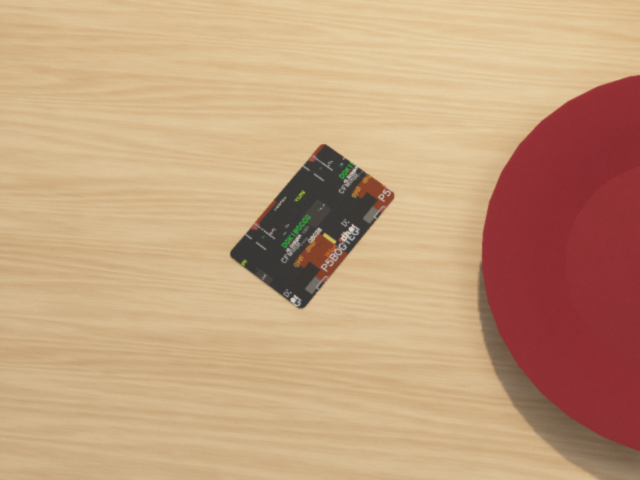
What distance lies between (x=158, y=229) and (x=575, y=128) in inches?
9.50

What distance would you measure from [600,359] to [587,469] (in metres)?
0.058

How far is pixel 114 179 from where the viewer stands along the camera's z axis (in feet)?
2.546

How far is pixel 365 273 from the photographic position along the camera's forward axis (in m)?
0.746

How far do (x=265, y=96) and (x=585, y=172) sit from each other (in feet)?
0.623

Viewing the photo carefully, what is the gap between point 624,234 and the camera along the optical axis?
737 mm

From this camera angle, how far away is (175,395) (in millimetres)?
731

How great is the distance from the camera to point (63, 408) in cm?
73.4

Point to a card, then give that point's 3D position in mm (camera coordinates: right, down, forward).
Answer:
[312, 225], at (-4, -8, 756)

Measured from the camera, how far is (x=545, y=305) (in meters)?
0.722

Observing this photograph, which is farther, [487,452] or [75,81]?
[75,81]

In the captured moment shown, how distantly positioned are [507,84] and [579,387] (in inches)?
7.32

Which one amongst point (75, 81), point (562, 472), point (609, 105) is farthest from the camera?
point (75, 81)

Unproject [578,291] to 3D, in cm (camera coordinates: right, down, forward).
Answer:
(14.1, 2.8, 72.9)

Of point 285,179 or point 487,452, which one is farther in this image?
point 285,179

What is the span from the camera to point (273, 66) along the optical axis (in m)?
0.792

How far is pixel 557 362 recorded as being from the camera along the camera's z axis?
0.706 meters

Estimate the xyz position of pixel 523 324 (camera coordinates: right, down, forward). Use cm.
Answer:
(10.8, 4.5, 71.2)
